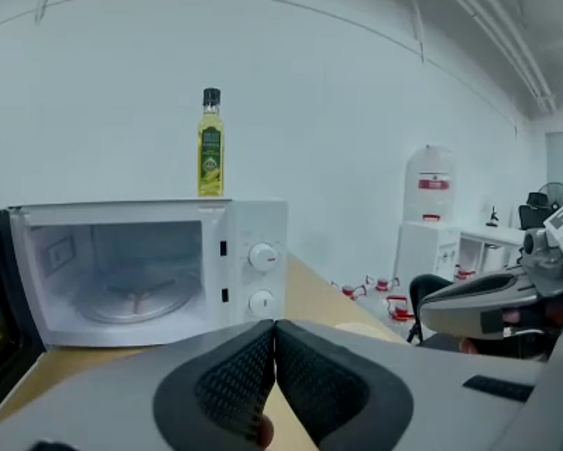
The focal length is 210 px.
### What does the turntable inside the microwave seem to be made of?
Clear glass

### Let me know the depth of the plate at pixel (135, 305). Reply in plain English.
About 33.4 centimeters from the camera.

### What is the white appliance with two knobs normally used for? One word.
Heating

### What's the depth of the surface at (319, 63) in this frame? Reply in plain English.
99.6 centimeters or so.

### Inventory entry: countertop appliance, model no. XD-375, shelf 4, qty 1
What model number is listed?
XD-375

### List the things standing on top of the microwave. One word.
Bottle

